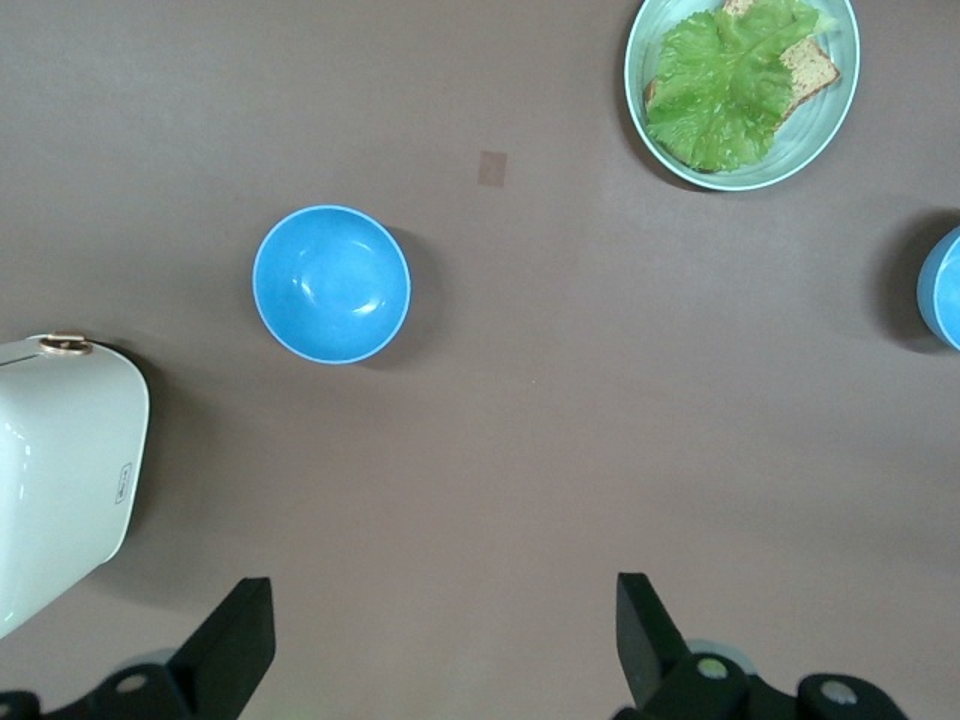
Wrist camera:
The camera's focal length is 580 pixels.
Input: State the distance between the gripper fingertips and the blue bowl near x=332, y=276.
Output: about 425 mm
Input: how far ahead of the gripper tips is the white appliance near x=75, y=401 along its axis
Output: about 309 mm
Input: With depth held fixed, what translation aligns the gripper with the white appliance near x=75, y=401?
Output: 325 mm left and 7 mm up
